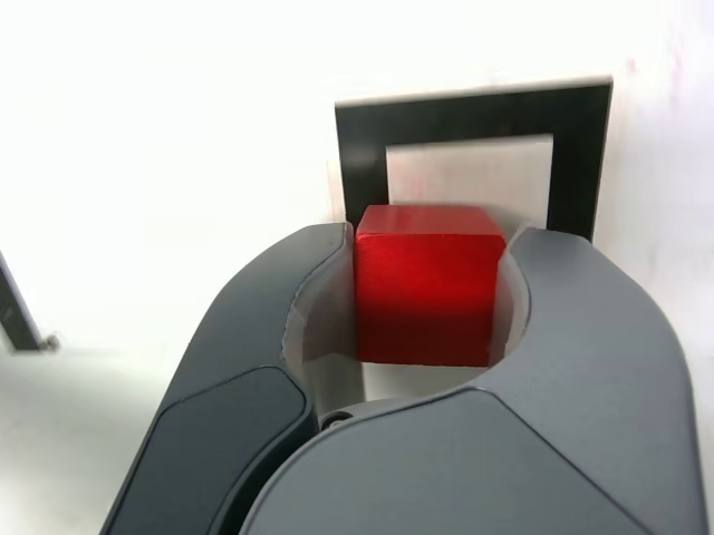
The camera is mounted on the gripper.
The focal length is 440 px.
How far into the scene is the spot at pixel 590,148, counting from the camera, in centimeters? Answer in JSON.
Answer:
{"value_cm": 15.7}
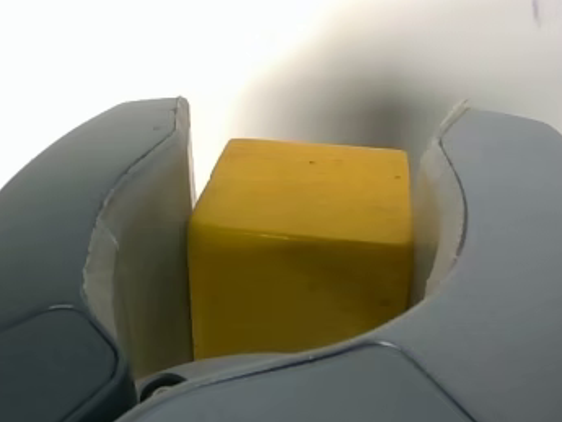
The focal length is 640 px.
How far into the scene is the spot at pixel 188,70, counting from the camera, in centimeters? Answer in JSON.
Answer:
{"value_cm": 27.2}
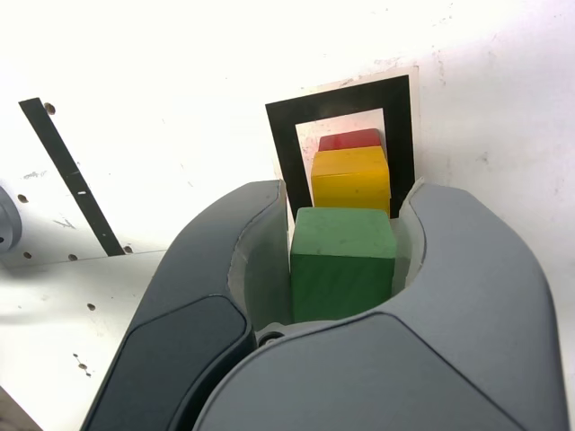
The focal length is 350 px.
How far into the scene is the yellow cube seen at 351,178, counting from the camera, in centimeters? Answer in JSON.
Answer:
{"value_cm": 18.2}
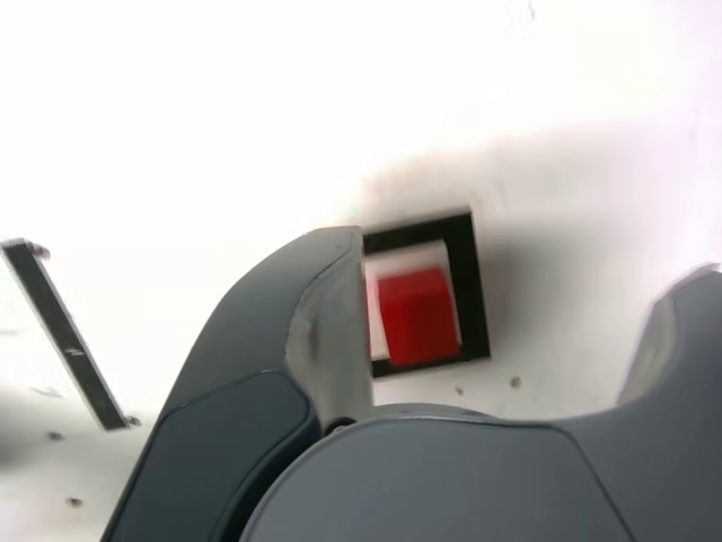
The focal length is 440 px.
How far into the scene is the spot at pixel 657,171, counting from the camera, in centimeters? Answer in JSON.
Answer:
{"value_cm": 24.8}
